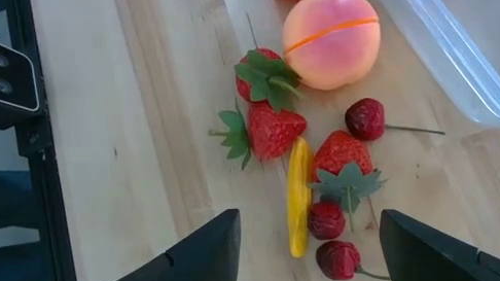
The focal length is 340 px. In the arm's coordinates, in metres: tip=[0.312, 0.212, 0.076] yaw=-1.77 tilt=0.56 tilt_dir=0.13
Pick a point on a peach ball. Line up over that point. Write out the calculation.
Peach ball: pixel (331, 37)
Going straight down, the gripper lands at: (334, 224)
Gap right in the picture ≈ 0.002 m
Gap up in the picture ≈ 0.089 m
Picture right, in the arm's axes = (cos(yaw), sin(yaw)) = (cos(-1.77), sin(-1.77)) = (-0.198, -0.980)
Picture up, in the arm's axes = (-sin(yaw), cos(yaw)) = (0.980, -0.198)
Move = gap right × picture right + gap up × picture up = 0.002 × (-0.198, -0.980) + 0.089 × (0.980, -0.198) = (0.087, -0.020) m
Target = tip + move = (0.312, 0.212) + (0.087, -0.020) = (0.399, 0.192) m
Length of the move = √(0.087² + (-0.020)²) = 0.089 m
Lined up already (within 0.02 m)? 0.089 ≥ 0.02, so no
